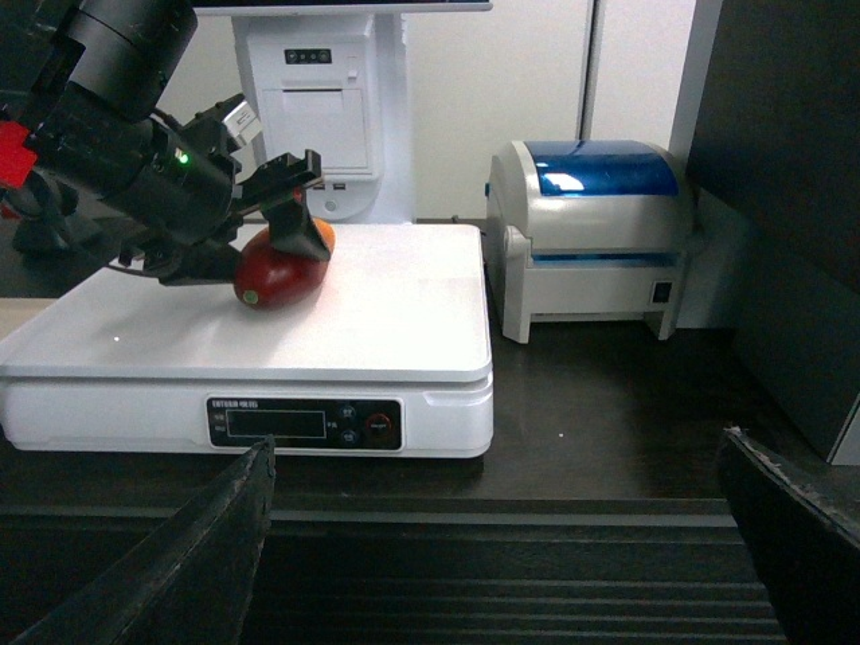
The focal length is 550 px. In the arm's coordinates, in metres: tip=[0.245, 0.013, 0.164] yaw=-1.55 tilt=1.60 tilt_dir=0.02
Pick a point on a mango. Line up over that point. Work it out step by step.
Mango: at (280, 276)
Going straight down, the gripper lands: below the picture
Offset right in the picture ~ -0.117 m
Offset up in the picture ~ 0.255 m
Picture right, in the arm's axes = (cos(yaw), sin(yaw)) = (cos(-1.55), sin(-1.55)) = (0.021, -1.000)
Picture up, in the arm's axes = (-sin(yaw), cos(yaw)) = (1.000, 0.021)
Move = offset right * picture right + offset up * picture up = -0.117 * (0.021, -1.000) + 0.255 * (1.000, 0.021) = (0.253, 0.122) m
Target = tip + move = (0.245, 0.013) + (0.253, 0.122) = (0.498, 0.135) m
Length of the move = sqrt(0.253**2 + 0.122**2) = 0.281 m
Lined up before the move (within 0.02 m)? 0.281 >= 0.02, so no
